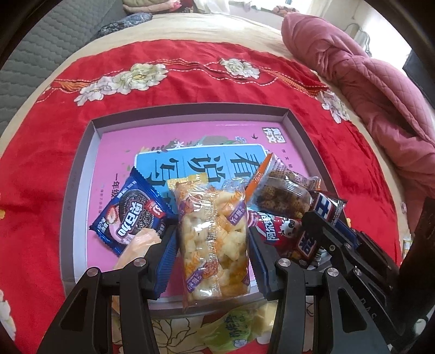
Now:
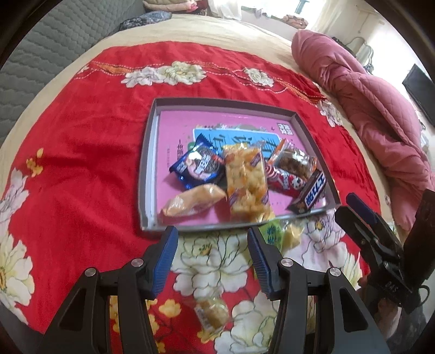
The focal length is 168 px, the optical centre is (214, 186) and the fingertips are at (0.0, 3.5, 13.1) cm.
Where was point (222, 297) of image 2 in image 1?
out of view
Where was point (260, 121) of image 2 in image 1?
[237, 128]
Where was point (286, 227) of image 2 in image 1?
[258, 310]
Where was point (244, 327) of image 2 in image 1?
out of view
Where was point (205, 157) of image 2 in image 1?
[135, 208]
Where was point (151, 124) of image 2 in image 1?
[85, 155]
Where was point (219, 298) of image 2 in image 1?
out of view
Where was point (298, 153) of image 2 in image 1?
[291, 178]
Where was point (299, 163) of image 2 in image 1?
[292, 195]
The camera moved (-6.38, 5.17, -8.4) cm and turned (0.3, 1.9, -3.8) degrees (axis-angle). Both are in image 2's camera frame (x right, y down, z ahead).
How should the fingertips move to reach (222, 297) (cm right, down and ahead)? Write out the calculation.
In image 1: out of view, so can't triangulate
Depth by eye ≈ 16.4 cm
Right of the camera ≈ 1.0 cm
Down from the camera ≈ 12.9 cm
From the fingertips = (right, down, depth) - fingertips = (1.0, 12.9, 16.4) - (0.0, 3.5, 13.1) = (1.0, 9.4, 3.3) cm
Would closing now pinch that exact spot? no
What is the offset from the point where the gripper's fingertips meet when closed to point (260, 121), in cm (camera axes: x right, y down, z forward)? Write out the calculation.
In image 1: (237, 128)
Lens distortion: too large to triangulate
Depth by eye ≈ 31.4 cm
Right of the camera ≈ 9.4 cm
Down from the camera ≈ -13.1 cm
From the fingertips = (right, down, depth) - fingertips = (9.4, -13.1, 31.4) - (0.0, 3.5, 13.1) = (9.4, -16.6, 18.3) cm
Would closing now pinch that exact spot? no
